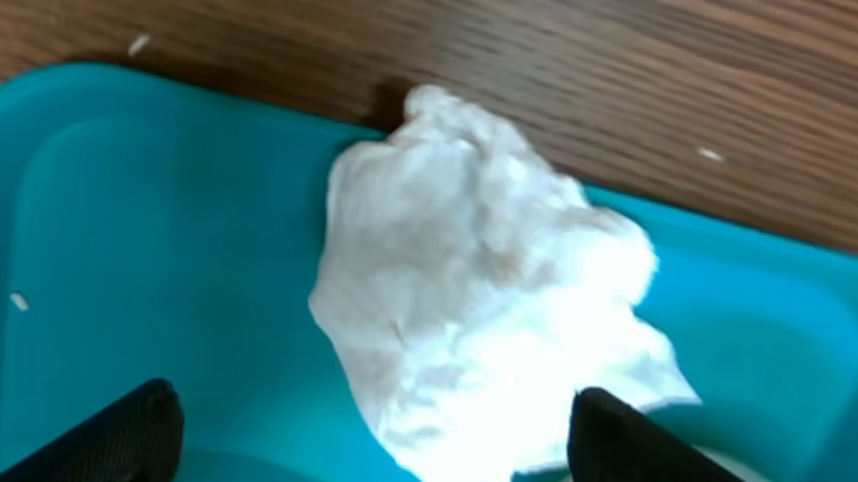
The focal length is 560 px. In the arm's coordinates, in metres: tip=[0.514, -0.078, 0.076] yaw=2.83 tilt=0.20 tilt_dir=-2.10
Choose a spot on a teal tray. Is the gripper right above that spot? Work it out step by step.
Teal tray: pixel (127, 187)
Spot straight below the gripper: (365, 303)
Offset right in the picture ≈ -0.068 m
Offset up in the picture ≈ 0.022 m
Picture right, in the arm's axes = (cos(yaw), sin(yaw)) = (cos(2.83), sin(2.83)) = (-0.952, 0.307)
Picture up, in the arm's axes = (-sin(yaw), cos(yaw)) = (-0.307, -0.952)
Move = offset right × picture right + offset up × picture up = -0.068 × (-0.952, 0.307) + 0.022 × (-0.307, -0.952) = (0.058, -0.042) m
New position = tip + move = (0.514, -0.078) + (0.058, -0.042) = (0.572, -0.120) m
Length of the move = √(0.058² + (-0.042)²) = 0.072 m
Lined up (within 0.02 m)? 0.072 ≥ 0.02, so no
